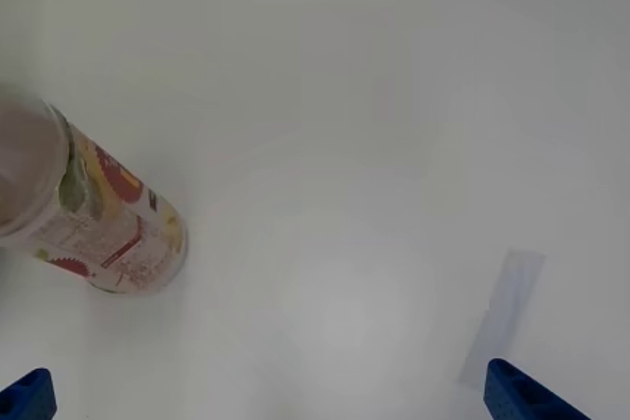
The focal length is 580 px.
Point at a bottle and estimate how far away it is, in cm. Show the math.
Position in the image: (65, 203)
Edge pixels: (24, 251), (70, 124)
Size in pixels = √((70 − 24)² + (251 − 124)²) = 135 px
Physical size ≈ 5.9 cm
Distance = focal length × physical size / size in pixels = 580 × 5.9 / 135 = 25.3 cm
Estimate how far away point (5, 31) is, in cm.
45.6
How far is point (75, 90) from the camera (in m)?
0.423
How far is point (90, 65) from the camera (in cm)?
42.7
